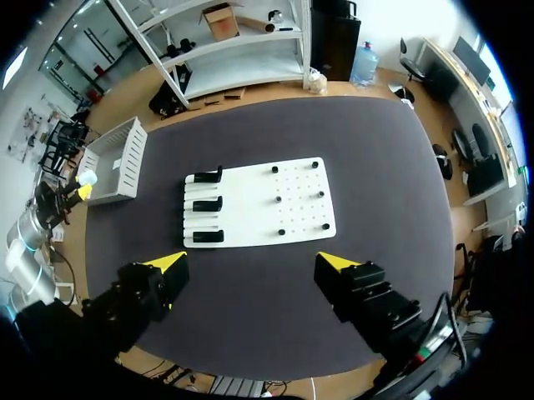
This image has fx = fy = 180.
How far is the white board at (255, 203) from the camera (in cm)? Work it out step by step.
Physical size ≈ 15.7 cm
Endpoints: (251, 165), (261, 245)
Size in the image = √((261 - 251)² + (245 - 165)²) = 81 px
Distance from the camera = focal length · physical size / size in the image = 180 · 15.7 / 81 = 34.9 cm
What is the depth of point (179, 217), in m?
0.359
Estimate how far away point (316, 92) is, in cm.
129.1
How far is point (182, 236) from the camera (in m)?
0.346
